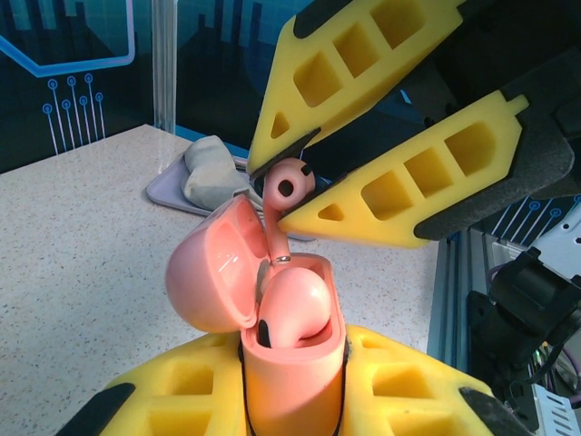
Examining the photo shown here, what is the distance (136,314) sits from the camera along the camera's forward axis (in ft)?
1.33

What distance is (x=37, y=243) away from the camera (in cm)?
46.5

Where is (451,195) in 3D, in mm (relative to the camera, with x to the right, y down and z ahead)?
(39, -5, 86)

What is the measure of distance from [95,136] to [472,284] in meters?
0.77

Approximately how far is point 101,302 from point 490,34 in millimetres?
441

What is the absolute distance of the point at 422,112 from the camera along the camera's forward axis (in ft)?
0.47

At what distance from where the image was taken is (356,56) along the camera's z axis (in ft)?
0.29

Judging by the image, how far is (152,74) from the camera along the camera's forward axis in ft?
2.66

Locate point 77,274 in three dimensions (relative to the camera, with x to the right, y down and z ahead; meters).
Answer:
(-0.264, 0.071, 0.435)

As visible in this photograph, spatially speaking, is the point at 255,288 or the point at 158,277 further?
the point at 158,277

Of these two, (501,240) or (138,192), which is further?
(501,240)

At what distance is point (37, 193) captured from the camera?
550mm

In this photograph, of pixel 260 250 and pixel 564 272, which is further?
pixel 564 272

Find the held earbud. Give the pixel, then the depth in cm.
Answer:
[289, 189], 9.7 cm

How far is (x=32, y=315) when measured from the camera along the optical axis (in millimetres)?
379

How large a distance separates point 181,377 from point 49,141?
28.58 inches

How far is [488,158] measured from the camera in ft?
0.28

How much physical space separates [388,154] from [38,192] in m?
0.63

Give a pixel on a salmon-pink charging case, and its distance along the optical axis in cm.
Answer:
[292, 368], 6.5 cm
